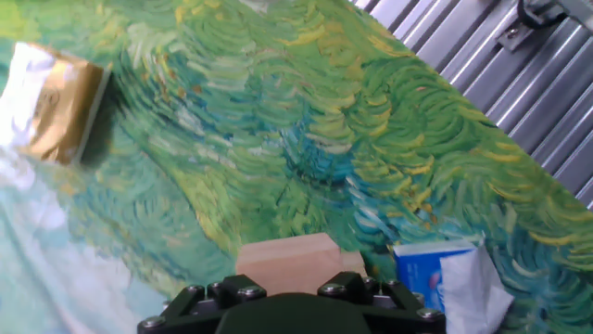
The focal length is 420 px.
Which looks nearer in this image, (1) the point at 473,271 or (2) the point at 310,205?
(1) the point at 473,271

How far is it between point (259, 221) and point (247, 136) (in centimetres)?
11.3

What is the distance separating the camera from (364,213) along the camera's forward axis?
0.55 metres

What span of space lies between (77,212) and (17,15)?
10.79 inches

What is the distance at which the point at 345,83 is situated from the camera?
545 millimetres

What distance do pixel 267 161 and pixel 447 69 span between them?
10.33 inches

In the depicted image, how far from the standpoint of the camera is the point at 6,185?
0.56 m

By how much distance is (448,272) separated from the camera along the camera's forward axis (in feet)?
1.65

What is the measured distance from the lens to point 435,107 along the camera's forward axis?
1.780 feet

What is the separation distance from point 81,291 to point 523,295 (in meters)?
0.59

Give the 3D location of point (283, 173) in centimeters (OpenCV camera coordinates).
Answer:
(-2.0, 1.4, 55.3)

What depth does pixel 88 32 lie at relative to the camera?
1.816 feet

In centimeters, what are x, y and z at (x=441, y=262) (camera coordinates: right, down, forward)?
(17.0, 11.8, 50.4)

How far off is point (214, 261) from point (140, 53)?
29.1cm

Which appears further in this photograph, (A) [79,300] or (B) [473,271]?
(A) [79,300]

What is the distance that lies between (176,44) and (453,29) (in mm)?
359

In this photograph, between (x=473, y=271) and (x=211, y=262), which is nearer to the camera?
(x=473, y=271)

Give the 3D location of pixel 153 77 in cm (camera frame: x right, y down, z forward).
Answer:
(-19.2, -11.3, 55.3)

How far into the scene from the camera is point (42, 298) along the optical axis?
570mm

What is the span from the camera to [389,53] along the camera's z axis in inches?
21.31

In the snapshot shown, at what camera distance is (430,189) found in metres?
0.55
